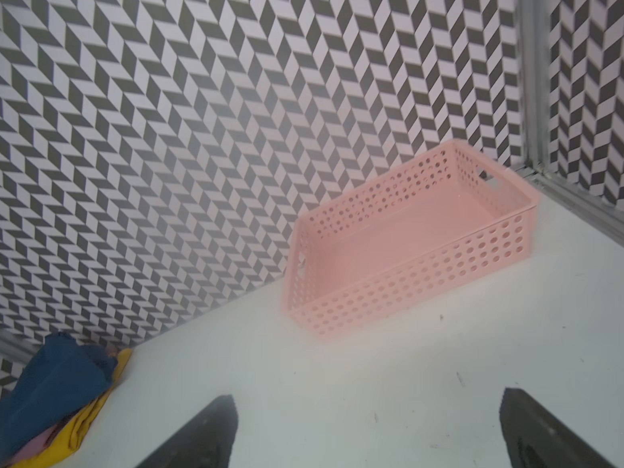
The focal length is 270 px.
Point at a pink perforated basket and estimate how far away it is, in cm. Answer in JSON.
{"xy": [434, 224], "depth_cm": 45.4}
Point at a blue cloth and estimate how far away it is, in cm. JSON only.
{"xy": [65, 376], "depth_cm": 51.5}
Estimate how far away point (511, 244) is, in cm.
31.0
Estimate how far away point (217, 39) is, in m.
0.372
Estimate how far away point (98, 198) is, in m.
0.483
